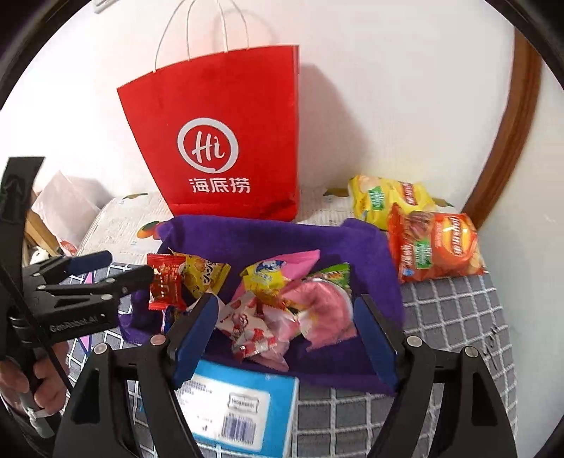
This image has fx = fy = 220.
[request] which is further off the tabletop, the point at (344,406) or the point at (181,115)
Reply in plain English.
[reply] The one that's higher is the point at (181,115).
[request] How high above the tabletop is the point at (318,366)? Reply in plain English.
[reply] Measured up from the tabletop, the point at (318,366) is at 0.0 centimeters.
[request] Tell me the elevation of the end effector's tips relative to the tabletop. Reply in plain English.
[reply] To bring its tips level with the tabletop, the hand must descend 14.2 centimeters.
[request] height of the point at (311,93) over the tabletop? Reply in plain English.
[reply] Relative to the tabletop, the height of the point at (311,93) is 18.8 centimeters.
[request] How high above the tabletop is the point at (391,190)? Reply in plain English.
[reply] Measured up from the tabletop, the point at (391,190) is at 5.7 centimeters.
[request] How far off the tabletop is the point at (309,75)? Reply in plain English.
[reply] Measured up from the tabletop, the point at (309,75) is at 22.0 centimeters.
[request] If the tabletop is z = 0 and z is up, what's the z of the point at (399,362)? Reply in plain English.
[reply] Relative to the tabletop, the height of the point at (399,362) is 19.5 centimeters.
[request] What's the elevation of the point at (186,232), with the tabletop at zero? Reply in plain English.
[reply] The point at (186,232) is 2.2 centimeters above the tabletop.
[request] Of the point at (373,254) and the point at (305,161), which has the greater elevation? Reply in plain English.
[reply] Of the point at (373,254) and the point at (305,161), the point at (305,161) is higher.
